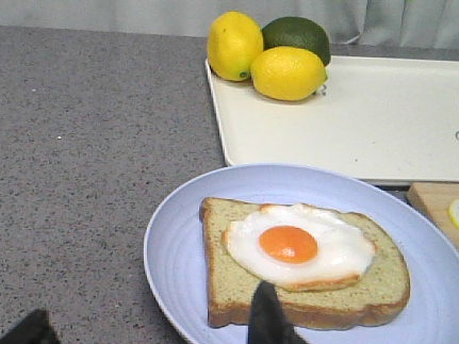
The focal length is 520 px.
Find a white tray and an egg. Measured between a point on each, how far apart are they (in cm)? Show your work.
White tray: at (386, 123), depth ≈ 57.2 cm
Egg: at (297, 247), depth ≈ 36.0 cm
Gap across the image ≈ 19.8 cm
Depth gap = 57.2 - 36.0 = 21.2 cm
Straight-line distance = √(gap across the image² + depth gap²) = √(19.8² + 21.2²) = 29.0 cm
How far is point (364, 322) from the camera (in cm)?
35.1
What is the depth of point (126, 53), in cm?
67.6
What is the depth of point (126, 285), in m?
0.377
